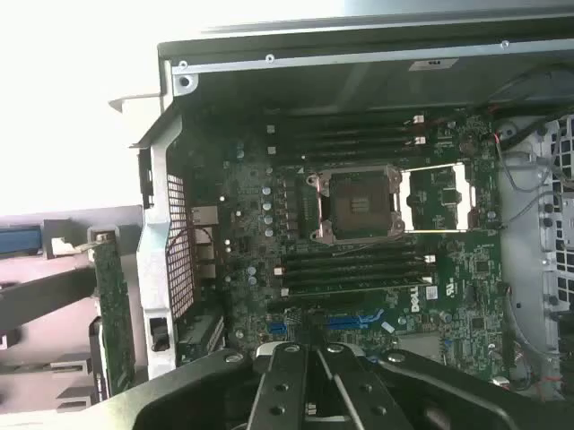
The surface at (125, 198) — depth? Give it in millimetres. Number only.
370
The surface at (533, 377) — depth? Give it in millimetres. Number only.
363
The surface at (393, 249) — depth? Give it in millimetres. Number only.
354
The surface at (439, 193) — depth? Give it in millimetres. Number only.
356
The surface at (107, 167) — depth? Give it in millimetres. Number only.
369
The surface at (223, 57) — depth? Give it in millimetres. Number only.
200
